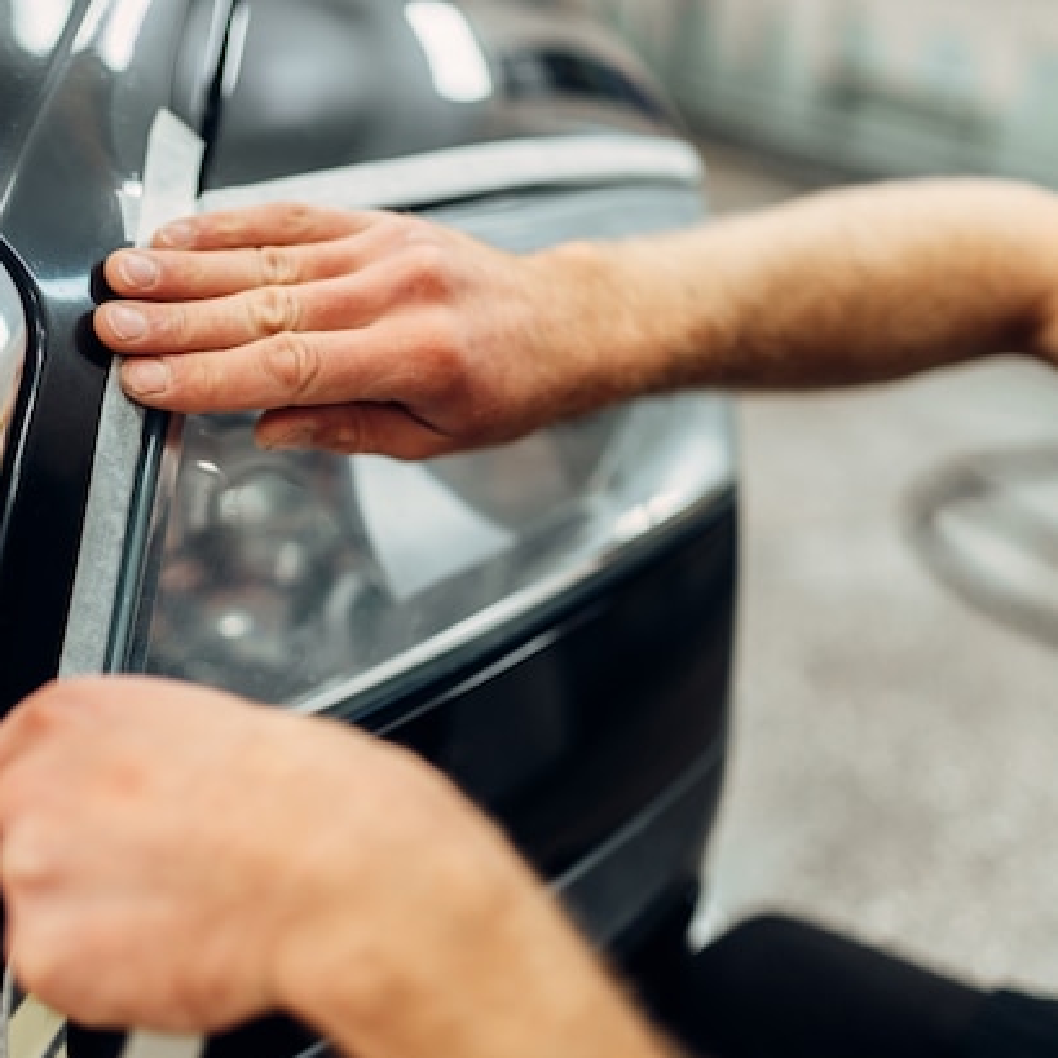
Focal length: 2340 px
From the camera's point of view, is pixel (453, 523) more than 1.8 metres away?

no

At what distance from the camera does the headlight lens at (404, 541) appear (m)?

around 0.954 metres

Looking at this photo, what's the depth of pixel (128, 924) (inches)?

around 27.2 inches

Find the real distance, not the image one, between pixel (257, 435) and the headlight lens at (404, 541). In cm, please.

around 9.3 centimetres

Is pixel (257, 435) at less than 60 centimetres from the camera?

no

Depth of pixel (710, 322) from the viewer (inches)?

around 43.3 inches

